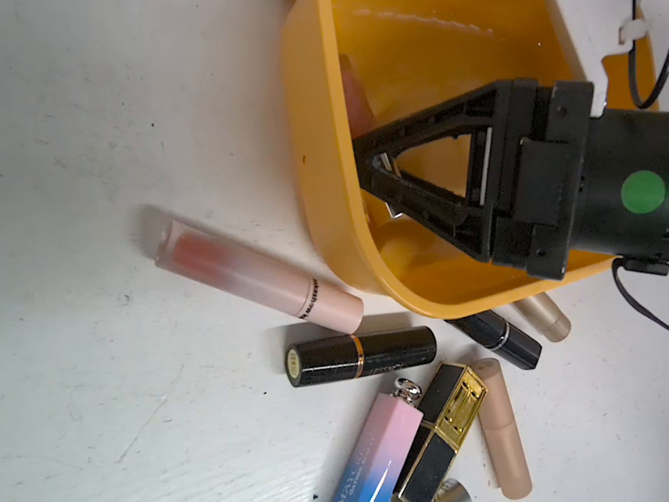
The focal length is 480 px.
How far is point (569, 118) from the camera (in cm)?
16.6
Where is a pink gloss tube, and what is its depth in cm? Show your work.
Pixel: (224, 265)
Edge pixels: (162, 241), (360, 320)
Apparent span = √((360 − 162)² + (320 − 241)²) = 213 px
Physical span ≈ 8.9 cm
Distance = focal length × physical span / apparent span = 480 × 8.9 / 213 = 20.1 cm
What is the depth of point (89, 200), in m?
0.18
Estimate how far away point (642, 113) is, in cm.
17.6
